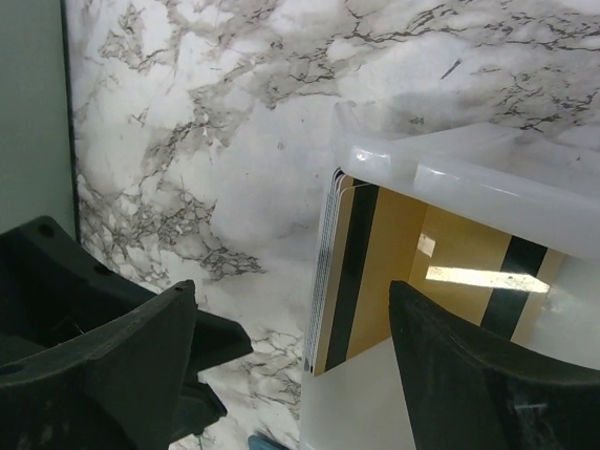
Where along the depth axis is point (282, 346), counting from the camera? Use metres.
It's about 0.270 m away.
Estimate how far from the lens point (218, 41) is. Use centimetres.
23.5 cm, roughly.
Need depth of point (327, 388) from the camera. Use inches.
Looks like 6.6 in.
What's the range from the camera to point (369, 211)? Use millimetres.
Close to 152 mm.
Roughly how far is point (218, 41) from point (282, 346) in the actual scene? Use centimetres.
Around 19.1 cm, point to point.
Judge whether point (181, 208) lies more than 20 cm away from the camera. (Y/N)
Y.
